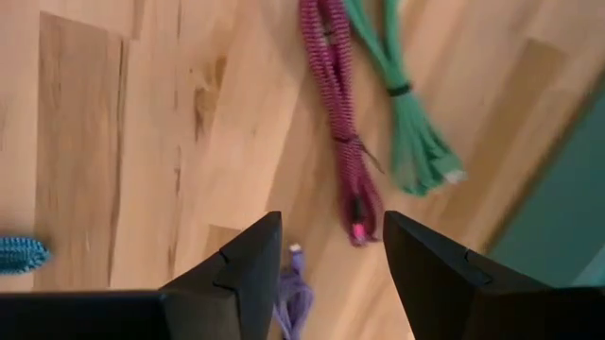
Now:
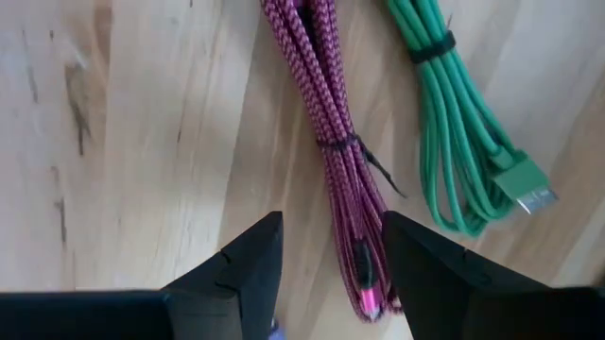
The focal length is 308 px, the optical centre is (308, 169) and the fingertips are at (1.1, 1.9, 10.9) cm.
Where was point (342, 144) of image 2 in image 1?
[349, 140]
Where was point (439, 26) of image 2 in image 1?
[405, 77]
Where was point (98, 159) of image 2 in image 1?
[205, 143]
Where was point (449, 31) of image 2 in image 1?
[411, 80]
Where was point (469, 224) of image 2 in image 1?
[419, 190]
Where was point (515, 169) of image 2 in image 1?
[444, 157]
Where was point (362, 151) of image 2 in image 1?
[360, 145]
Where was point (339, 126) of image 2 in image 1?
[348, 130]
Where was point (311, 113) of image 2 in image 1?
[332, 121]
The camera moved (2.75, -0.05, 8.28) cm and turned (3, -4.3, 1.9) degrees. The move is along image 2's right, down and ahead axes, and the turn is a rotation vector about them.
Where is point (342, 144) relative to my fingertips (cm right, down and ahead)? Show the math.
In image 1: (349, 140)
Lens distortion: small
Corrected for the turn = (349, 140) rotated by (-3, 4.3, -1.9) degrees = (372, 154)
Disparity in x = 372 - 342 = 30 px
Pixels from centre = 372 - 308 = 64 px
Depth = (focal length * move right - pixels from centre * move ahead) / disparity = (308 * 2.75 - 64 * 8.28) / 30 = (847 - 529.92) / 30 = 317.08 / 30 = 10.6 cm
Right of the camera = (x - centre x) * depth / focal length = (342 - 308) * 10.6 / 308 = 1.2 cm
Down from the camera = (y - centre y) * depth / focal length = (144 - 169) * 10.6 / 308 = -0.9 cm
From the fingertips = (right, down, depth) - fingertips = (1.2, -0.9, 10.6) - (1.1, 1.9, 10.9) = (0.1, -2.8, -0.3) cm
Between the fingers? no
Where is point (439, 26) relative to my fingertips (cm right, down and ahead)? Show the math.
In image 1: (405, 77)
Lens distortion: small
Corrected for the turn = (405, 77) rotated by (-3, 4.3, -1.9) degrees = (427, 89)
Disparity in y = 89 - 26 = 63 px
Pixels from centre = 89 - 169 = -80 px
Depth = (focal length * move down - pixels from centre * move ahead) / disparity = (308 * (-0.05) - (-80) * 8.28) / 63 = (-15.4 - (-662.4)) / 63 = 647 / 63 = 10.3 cm
Right of the camera = (x - centre x) * depth / focal length = (439 - 308) * 10.3 / 308 = 4.4 cm
Down from the camera = (y - centre y) * depth / focal length = (26 - 169) * 10.3 / 308 = -4.8 cm
From the fingertips = (right, down, depth) - fingertips = (4.4, -4.8, 10.3) - (1.1, 1.9, 10.9) = (3.3, -6.7, -0.6) cm
Between the fingers? no
